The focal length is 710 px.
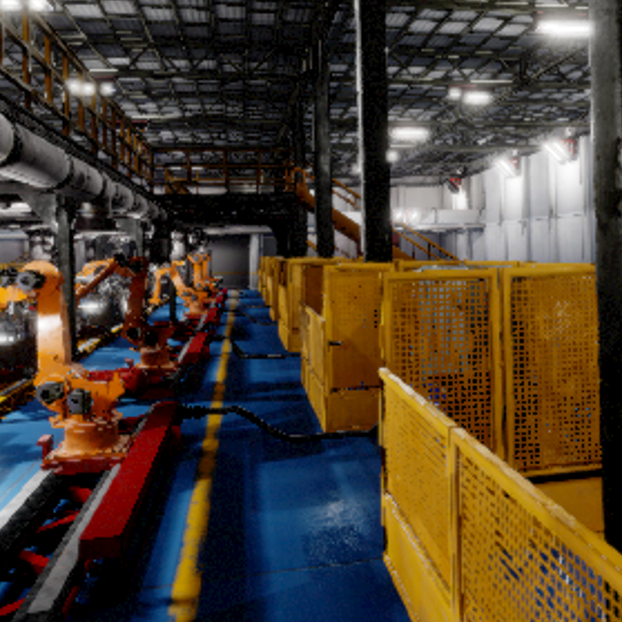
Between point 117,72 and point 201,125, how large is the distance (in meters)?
15.3

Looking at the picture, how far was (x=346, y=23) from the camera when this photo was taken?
20.3 meters

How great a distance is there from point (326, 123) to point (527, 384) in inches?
566

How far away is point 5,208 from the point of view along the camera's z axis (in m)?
14.6

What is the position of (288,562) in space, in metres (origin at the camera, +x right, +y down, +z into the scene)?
(-0.12, 1.93, 5.87)

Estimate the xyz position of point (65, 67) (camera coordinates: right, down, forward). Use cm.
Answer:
(-351, -362, 1078)

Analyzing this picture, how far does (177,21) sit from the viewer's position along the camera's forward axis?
20.4 metres

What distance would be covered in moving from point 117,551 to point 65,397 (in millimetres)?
3064

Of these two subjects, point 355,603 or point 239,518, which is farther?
point 239,518

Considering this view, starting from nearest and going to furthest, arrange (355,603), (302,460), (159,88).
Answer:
(355,603)
(302,460)
(159,88)

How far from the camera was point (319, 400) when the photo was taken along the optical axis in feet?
34.5

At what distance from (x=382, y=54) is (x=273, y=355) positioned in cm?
783

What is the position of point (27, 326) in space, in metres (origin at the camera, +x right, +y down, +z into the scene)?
(-4.66, 0.17, 12.94)

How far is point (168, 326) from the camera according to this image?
13433 millimetres

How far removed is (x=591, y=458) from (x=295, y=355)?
11.4 meters

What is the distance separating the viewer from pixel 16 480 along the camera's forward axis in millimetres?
8620

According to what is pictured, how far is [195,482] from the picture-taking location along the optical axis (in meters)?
8.07

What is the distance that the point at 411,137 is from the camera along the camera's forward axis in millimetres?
40693

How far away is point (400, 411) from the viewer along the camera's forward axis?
5.03 m

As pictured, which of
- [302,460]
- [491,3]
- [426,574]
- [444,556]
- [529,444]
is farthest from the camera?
[491,3]

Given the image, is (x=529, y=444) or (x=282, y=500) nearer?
(x=529, y=444)

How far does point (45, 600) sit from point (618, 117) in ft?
14.3

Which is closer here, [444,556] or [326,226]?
[444,556]
